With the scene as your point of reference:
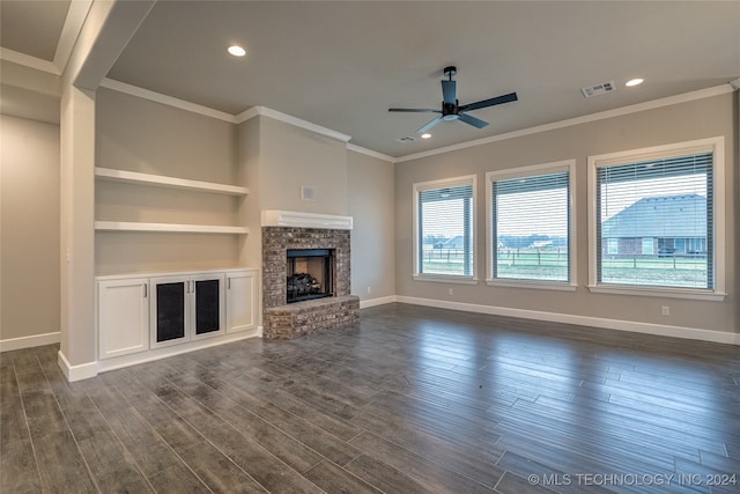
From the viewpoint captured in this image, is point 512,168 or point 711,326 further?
point 512,168

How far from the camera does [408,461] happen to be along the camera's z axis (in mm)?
2012

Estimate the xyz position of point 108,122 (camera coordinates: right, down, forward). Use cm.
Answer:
(-300, -143, 396)

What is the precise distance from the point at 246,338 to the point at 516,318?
14.0 feet

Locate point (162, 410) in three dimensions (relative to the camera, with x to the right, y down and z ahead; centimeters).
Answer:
(-159, 125, 265)

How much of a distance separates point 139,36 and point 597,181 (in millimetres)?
5939

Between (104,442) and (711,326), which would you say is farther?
(711,326)

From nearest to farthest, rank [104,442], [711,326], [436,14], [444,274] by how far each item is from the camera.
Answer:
1. [104,442]
2. [436,14]
3. [711,326]
4. [444,274]

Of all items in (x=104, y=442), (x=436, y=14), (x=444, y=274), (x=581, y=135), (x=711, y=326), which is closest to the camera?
(x=104, y=442)

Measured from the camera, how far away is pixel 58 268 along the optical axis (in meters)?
4.51

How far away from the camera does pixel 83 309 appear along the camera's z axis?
330 cm

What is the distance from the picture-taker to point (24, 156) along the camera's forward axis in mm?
4242

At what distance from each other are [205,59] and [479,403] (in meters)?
4.12

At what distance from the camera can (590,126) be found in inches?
205

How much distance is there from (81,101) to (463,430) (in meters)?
4.34

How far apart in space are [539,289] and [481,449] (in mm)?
4205

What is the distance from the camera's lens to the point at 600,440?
220 cm

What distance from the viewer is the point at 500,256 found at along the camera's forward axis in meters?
6.19

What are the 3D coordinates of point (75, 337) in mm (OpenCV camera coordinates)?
(-2773, 850, 3258)

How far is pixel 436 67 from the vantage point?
12.2 ft

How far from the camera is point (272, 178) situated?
16.1 feet

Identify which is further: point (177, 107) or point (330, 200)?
point (330, 200)

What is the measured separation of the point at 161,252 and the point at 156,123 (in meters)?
1.63
